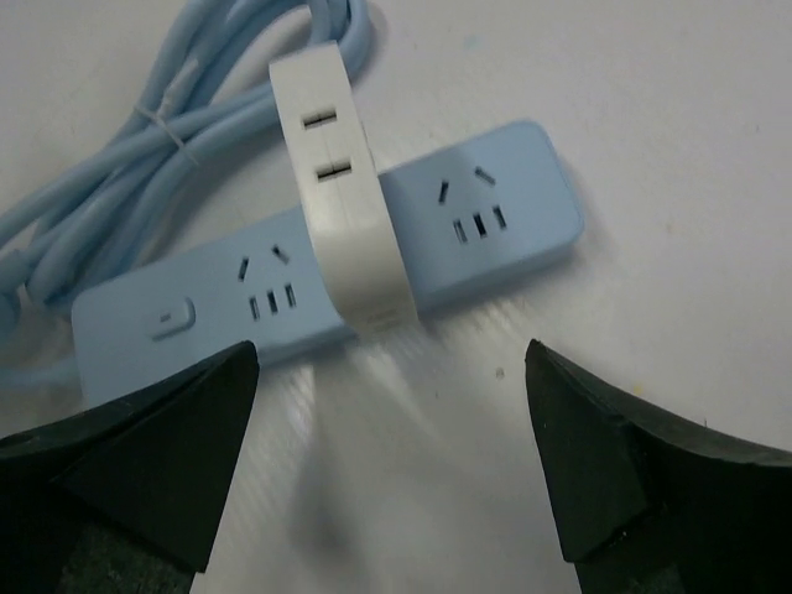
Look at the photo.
1. If the light blue power strip stays put, which way does the white adapter go to reach it, right or left?
1) right
2) left
1)
2. Relative to the white adapter, is the light blue power strip closer to or farther from the camera?
1) closer
2) farther
2)
